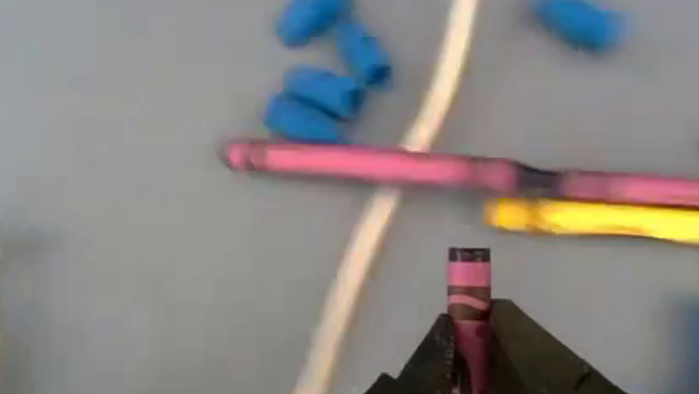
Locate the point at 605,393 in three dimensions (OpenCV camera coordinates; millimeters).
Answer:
(32, 25, 64)

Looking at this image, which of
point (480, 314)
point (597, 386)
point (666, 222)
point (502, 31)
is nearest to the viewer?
point (597, 386)

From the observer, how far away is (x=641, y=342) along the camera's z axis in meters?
0.129

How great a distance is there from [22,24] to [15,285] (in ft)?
0.256

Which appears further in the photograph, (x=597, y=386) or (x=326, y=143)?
(x=326, y=143)

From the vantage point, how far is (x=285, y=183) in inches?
5.97

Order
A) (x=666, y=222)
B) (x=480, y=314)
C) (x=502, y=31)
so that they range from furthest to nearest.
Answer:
(x=502, y=31) → (x=666, y=222) → (x=480, y=314)

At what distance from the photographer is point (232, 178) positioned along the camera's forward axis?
0.155 m

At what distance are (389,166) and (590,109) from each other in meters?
0.056

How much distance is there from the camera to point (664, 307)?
0.129m

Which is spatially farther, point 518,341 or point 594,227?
point 594,227

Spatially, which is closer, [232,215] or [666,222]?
[666,222]

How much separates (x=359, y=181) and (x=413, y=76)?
0.033 metres

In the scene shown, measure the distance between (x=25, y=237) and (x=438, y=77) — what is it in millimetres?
125

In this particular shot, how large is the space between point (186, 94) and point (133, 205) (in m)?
0.035

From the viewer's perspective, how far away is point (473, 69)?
0.148 meters

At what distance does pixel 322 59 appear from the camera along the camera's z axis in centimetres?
15.5

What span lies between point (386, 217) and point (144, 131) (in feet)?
0.243

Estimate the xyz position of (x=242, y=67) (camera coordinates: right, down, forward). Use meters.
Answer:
(-0.030, -0.036, 0.160)

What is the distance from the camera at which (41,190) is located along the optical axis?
16.4cm

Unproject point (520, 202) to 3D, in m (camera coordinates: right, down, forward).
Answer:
(0.043, 0.001, 0.133)

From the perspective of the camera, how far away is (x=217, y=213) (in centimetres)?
15.4

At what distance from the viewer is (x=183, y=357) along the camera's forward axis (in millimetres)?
148
